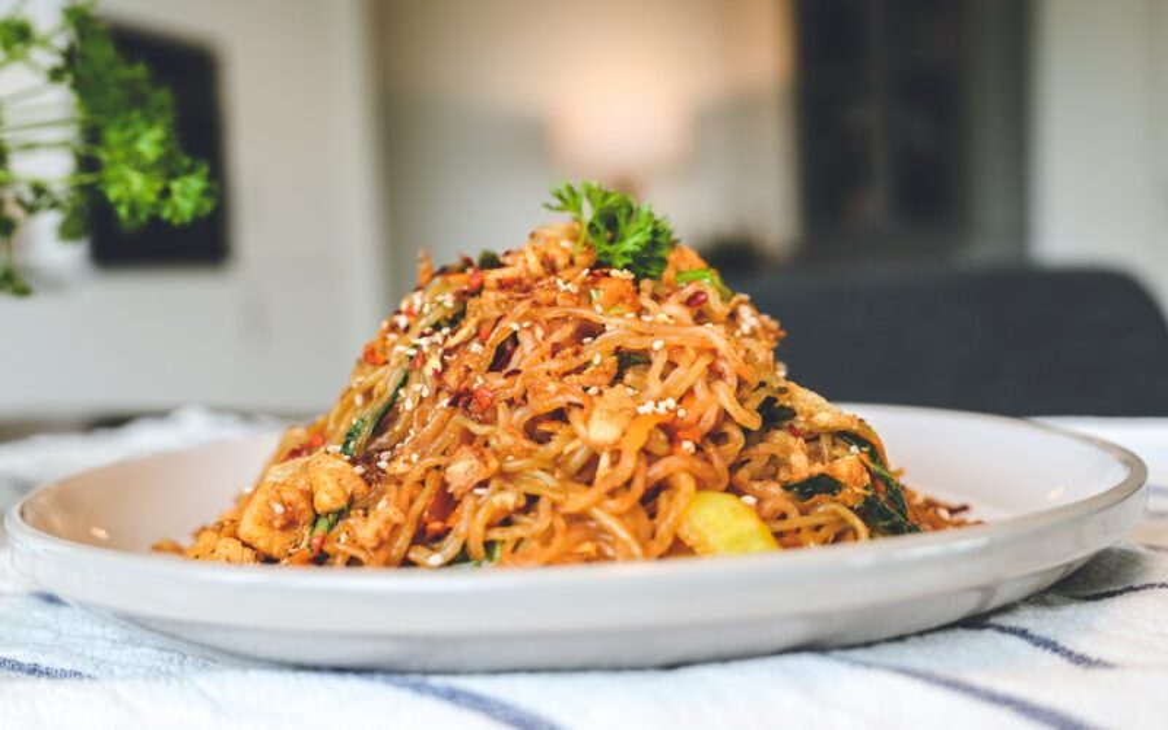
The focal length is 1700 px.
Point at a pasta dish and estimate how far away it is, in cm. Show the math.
Pixel: (568, 424)
Endpoints: (159, 546), (866, 424)
Size in pixels = sqrt((866 - 159)^2 + (546 - 424)^2) = 717 px
True size ≈ 14.7 cm
Depth = focal length * true size / size in pixels = 1700 * 14.7 / 717 = 34.9 cm
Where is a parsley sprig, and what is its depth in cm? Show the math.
Pixel: (616, 228)
Endpoints: (556, 187), (665, 260)
Size in pixels = sqrt((665 - 556)^2 + (260 - 187)^2) = 131 px
True size ≈ 3.0 cm
Depth = focal length * true size / size in pixels = 1700 * 3.0 / 131 = 38.9 cm
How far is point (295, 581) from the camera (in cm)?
26.8
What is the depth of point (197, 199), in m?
0.427
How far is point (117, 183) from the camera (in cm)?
42.8
